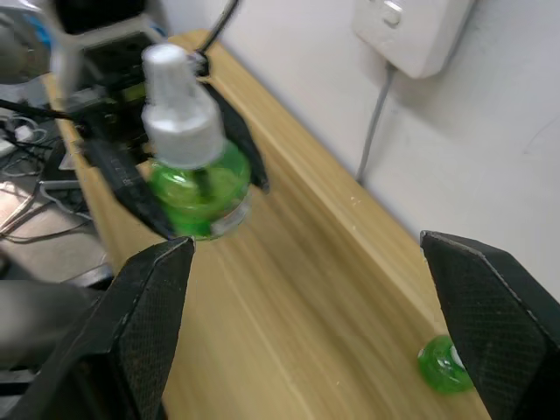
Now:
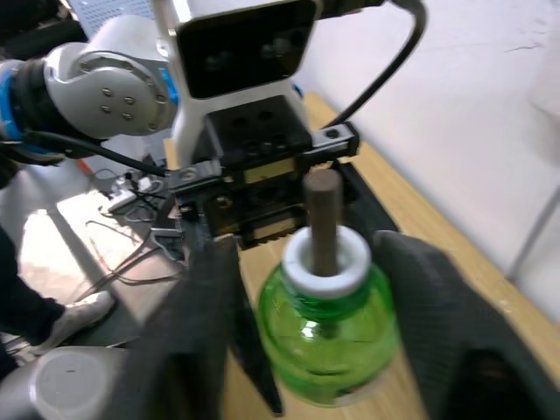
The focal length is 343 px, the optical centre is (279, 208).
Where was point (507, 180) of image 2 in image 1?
[349, 98]
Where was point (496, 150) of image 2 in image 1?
[340, 74]
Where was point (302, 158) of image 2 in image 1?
hidden
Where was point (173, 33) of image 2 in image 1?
out of view
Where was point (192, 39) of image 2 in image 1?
out of view
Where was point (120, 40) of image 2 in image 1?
out of view
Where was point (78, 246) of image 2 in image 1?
out of view
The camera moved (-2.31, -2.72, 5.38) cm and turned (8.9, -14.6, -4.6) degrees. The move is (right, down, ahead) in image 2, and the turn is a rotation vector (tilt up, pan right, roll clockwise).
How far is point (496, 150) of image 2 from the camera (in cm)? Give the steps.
Match in image 1: (340, 74)
Lens distortion: small
Corrected for the turn = (340, 74) rotated by (-8.9, 14.6, 4.6) degrees = (440, 133)
Parallax in x = 440 - 496 = -56 px
Pixels from centre = 440 - 279 = 161 px
Depth = (focal length * move right - pixels from centre * move ahead) / parallax = (343 * (-2.31) - 161 * 5.38) / (-56) = (-792.33 - 866.18) / (-56) = -1658.51 / (-56) = 29.6 cm
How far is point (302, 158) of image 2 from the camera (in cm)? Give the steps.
Match in image 1: hidden, so can't triangulate
Depth by eye ≈ 12.8 cm
